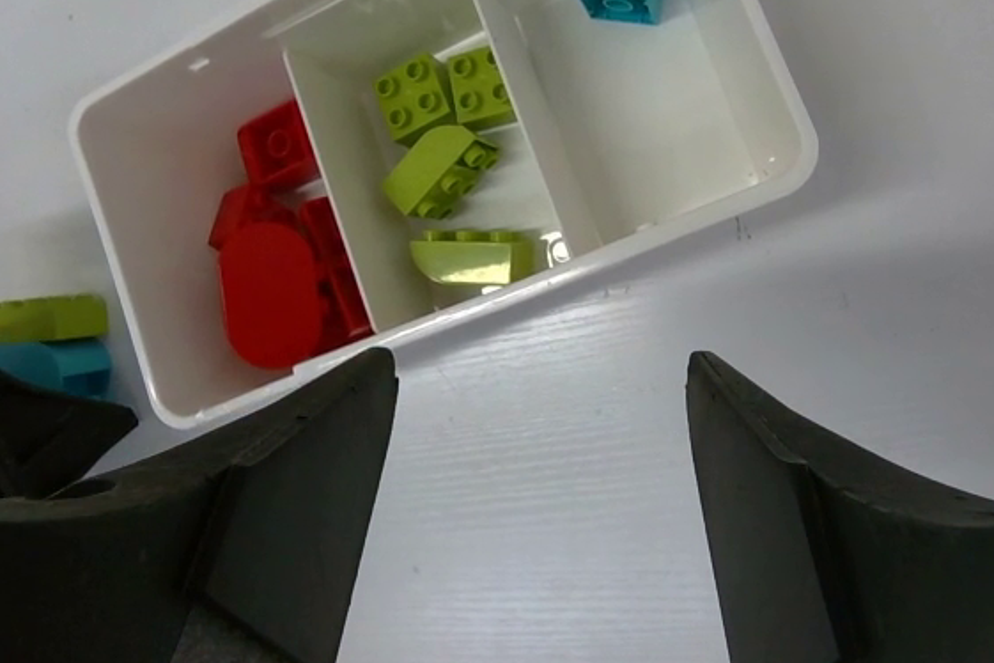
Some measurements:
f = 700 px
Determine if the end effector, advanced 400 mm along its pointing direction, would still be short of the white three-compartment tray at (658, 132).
No.

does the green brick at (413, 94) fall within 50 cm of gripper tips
Yes.

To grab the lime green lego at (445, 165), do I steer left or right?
Left.

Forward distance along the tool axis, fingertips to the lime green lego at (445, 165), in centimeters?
14.9 cm.

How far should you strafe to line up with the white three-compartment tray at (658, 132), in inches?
1.8 in to the right.

